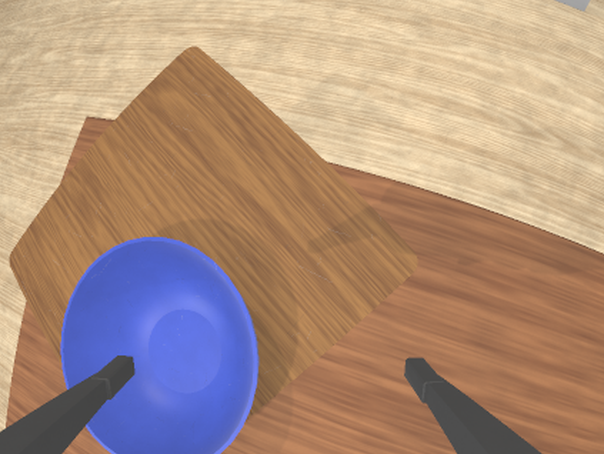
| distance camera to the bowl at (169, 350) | 340 millimetres |
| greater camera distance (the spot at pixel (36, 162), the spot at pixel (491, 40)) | the spot at pixel (36, 162) |
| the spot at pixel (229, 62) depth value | 1184 millimetres |
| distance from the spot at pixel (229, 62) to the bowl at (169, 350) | 1047 millimetres |
